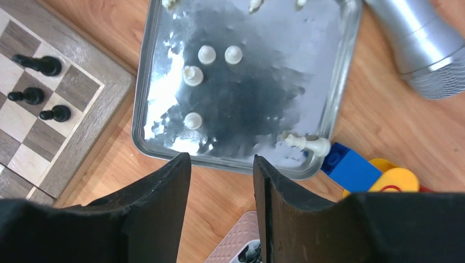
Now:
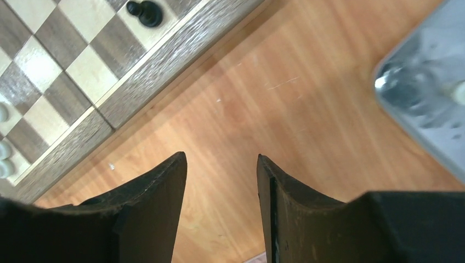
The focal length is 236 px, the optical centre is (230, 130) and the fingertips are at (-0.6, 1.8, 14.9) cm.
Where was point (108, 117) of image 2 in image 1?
[49, 191]
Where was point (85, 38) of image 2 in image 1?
[18, 139]
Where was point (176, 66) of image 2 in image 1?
[89, 140]
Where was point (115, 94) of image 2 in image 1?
[50, 172]
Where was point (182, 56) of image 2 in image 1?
[92, 133]
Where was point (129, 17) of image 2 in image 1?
[44, 120]
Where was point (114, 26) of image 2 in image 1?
[38, 126]
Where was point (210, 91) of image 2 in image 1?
[124, 150]
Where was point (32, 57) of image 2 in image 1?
out of view
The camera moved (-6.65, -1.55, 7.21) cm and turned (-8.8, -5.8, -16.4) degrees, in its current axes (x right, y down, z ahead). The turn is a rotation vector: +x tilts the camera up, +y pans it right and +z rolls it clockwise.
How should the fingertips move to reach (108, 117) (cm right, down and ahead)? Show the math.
Match in image 1: (49, 191)
Lens distortion: small, but the shift is too small to rely on once the turn is undone
Depth ~ 17.1 cm
Right of the camera = (x - centre x) * depth / focal length = (108 - 230) * 17.1 / 236 = -8.8 cm
Down from the camera = (y - centre y) * depth / focal length = (117 - 130) * 17.1 / 236 = -0.9 cm
Offset = (right, down, depth) - fingertips = (-8.8, -0.9, 17.1) - (-0.6, 1.8, 14.9) = (-8.2, -2.7, 2.2) cm
Between the fingers? no
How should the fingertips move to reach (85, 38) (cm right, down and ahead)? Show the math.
Match in image 1: (18, 139)
Lens distortion: small, but the shift is too small to rely on once the turn is undone
Depth ~ 15.7 cm
Right of the camera = (x - centre x) * depth / focal length = (85 - 230) * 15.7 / 236 = -9.6 cm
Down from the camera = (y - centre y) * depth / focal length = (38 - 130) * 15.7 / 236 = -6.1 cm
Offset = (right, down, depth) - fingertips = (-9.6, -6.1, 15.7) - (-0.6, 1.8, 14.9) = (-9.0, -7.9, 0.8) cm
Between the fingers? no
